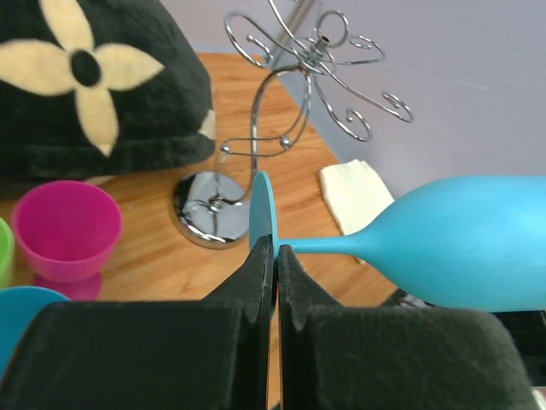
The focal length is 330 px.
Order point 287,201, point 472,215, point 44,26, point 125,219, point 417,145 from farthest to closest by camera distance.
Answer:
1. point 417,145
2. point 287,201
3. point 125,219
4. point 44,26
5. point 472,215

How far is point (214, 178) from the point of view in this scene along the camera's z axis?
1.941 feet

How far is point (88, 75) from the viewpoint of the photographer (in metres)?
0.341

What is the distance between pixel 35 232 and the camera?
1.004 ft

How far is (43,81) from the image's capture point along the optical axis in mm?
316

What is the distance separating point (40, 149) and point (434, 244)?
37.8 centimetres

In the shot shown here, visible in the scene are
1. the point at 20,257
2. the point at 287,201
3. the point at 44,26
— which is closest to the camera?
the point at 44,26

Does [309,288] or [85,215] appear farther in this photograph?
[85,215]

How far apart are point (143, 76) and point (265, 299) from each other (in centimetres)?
37.8

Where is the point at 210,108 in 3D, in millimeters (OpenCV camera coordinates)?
(-98, -144, 482)

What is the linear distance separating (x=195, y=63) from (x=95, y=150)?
176 millimetres

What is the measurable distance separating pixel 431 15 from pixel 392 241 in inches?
27.66

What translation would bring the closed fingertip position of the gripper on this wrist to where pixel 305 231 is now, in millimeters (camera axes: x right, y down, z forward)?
(55, 29, 513)

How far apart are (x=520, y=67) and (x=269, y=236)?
26.93 inches

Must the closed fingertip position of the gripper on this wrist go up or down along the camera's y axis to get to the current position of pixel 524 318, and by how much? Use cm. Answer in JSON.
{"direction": "down", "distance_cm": 7.6}

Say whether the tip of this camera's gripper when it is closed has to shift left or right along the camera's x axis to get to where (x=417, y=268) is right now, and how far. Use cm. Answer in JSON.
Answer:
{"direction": "right", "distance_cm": 6.8}

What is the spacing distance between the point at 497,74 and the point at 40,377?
2.569 feet

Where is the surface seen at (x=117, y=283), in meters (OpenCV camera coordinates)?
(-0.214, 0.100, 0.441)

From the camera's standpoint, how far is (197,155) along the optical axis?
44.7cm

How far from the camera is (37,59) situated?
309 mm

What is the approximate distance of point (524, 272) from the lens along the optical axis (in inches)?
5.85

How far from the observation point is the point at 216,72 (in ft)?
2.615

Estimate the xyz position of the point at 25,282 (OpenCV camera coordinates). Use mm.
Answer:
(-302, 88, 392)

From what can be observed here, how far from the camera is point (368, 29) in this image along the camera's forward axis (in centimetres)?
77.1

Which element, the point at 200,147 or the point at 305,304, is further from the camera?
the point at 200,147

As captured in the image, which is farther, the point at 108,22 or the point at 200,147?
the point at 200,147

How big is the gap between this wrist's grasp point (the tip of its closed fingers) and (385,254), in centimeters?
5.7
